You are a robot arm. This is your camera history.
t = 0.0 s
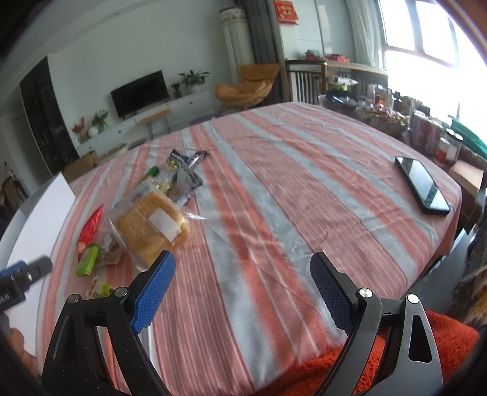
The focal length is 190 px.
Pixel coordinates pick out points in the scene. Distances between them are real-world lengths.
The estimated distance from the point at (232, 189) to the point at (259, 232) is 0.109 metres.
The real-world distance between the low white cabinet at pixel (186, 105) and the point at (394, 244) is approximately 3.099 metres.
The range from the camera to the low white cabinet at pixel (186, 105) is 2.621 metres.
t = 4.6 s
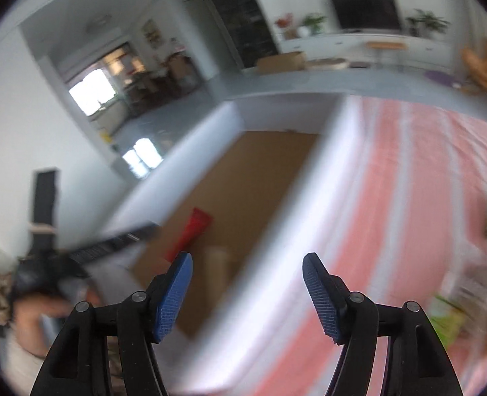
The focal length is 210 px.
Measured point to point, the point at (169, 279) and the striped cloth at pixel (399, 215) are 0.287 metres apart.
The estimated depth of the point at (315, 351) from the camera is 0.169 metres.
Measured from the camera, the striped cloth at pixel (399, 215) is 0.228 metres away.
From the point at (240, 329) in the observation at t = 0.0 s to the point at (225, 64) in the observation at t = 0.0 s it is 3.420 metres.
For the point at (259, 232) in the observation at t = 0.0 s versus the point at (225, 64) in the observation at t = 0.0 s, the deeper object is the point at (225, 64) in the observation at t = 0.0 s.
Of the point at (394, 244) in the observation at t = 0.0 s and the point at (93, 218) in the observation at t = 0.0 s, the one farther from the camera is the point at (93, 218) in the observation at t = 0.0 s.
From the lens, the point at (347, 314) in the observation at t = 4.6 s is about 0.066 metres away.
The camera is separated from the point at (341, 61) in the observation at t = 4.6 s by 2.017 metres.
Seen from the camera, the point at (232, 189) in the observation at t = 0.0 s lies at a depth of 0.327 metres.
